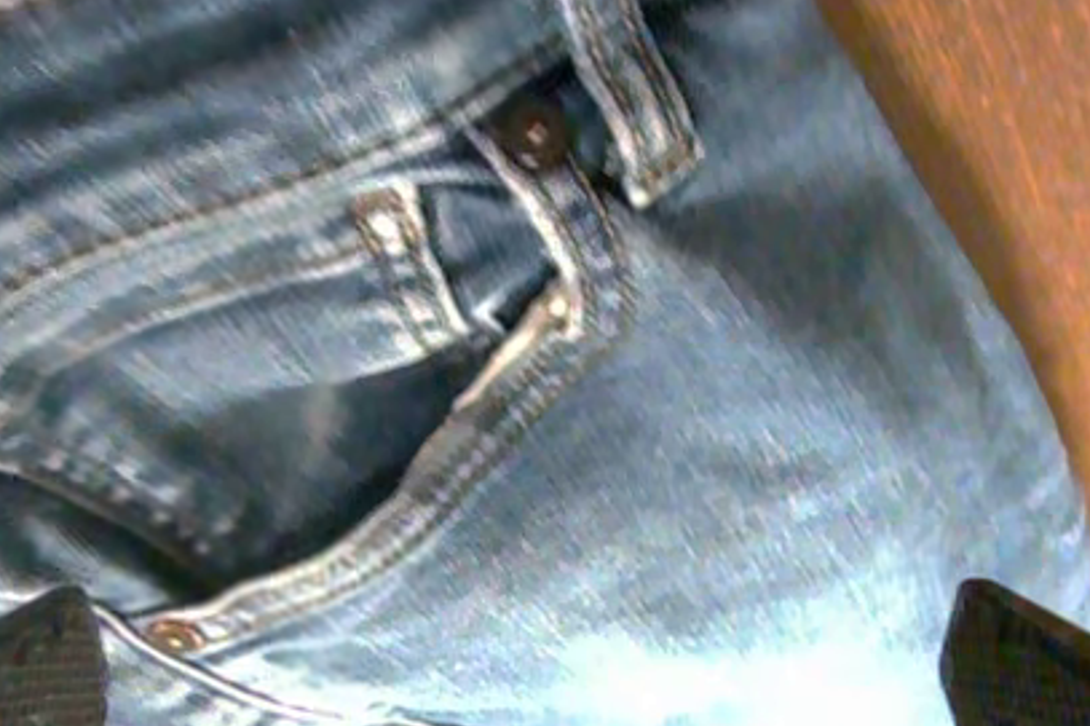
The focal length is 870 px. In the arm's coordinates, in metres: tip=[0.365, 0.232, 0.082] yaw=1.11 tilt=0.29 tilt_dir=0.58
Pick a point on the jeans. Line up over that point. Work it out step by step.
Jeans: pixel (328, 279)
Where the gripper would land: (439, 348)
Offset right in the image ~ -0.016 m
Offset up in the image ~ 0.016 m
Image right, in the arm's axes = (cos(yaw), sin(yaw)) = (cos(1.11), sin(1.11)) = (0.445, 0.896)
Image up, in the arm's axes = (-sin(yaw), cos(yaw)) = (-0.896, 0.445)
Move = offset right * image right + offset up * image up = -0.016 * (0.445, 0.896) + 0.016 * (-0.896, 0.445) = (-0.021, -0.007) m
Goal = tip + move = (0.365, 0.232) + (-0.021, -0.007) = (0.344, 0.225) m
Length of the move = sqrt((-0.021)**2 + (-0.007)**2) = 0.022 m
Lined up before moving (within 0.02 m)? 0.022 >= 0.02, so no
